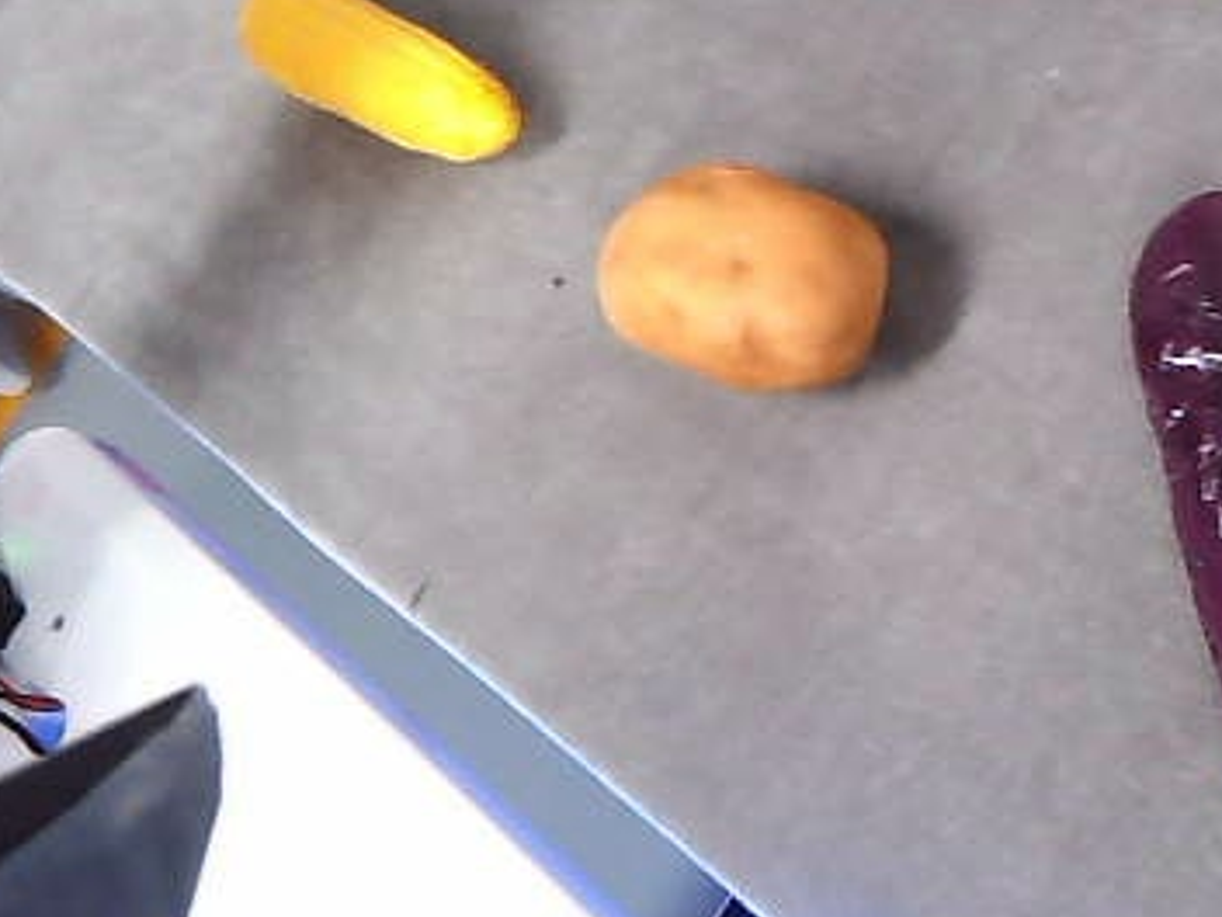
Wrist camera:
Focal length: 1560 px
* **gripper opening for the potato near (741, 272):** 2 inches.
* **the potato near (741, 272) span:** 3 inches.
